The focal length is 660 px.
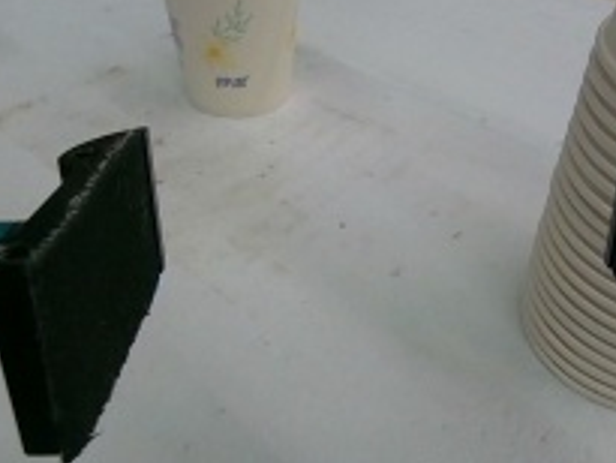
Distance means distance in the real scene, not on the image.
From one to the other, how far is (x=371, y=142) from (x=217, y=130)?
2.83 inches

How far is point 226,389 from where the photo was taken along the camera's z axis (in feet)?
0.658

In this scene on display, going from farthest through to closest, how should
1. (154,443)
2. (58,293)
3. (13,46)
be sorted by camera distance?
1. (13,46)
2. (154,443)
3. (58,293)

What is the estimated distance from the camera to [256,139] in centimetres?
30.1

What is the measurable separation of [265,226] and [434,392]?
0.306ft

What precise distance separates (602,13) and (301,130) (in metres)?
0.243

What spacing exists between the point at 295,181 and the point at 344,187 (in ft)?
0.068

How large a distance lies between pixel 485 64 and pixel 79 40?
23.3cm

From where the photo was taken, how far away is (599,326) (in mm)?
181

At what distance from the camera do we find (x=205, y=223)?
0.257 meters

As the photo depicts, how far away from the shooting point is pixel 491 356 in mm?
209

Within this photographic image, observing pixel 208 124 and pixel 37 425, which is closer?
pixel 37 425

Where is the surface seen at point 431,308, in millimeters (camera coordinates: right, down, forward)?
(42, 26, 225)

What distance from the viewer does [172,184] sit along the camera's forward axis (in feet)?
0.906

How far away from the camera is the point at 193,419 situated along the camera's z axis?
0.193 meters

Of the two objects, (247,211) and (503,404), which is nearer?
(503,404)

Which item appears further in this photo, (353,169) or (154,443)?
(353,169)

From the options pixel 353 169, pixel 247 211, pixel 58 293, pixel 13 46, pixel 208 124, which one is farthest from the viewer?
pixel 13 46

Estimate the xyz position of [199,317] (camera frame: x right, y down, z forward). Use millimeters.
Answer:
(-36, 28, 222)

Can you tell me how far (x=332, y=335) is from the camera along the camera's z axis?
216mm

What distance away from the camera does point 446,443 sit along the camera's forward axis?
0.186m

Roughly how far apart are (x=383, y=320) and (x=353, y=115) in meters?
0.130

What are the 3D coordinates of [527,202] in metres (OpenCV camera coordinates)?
(0.091, -0.012, 0.267)
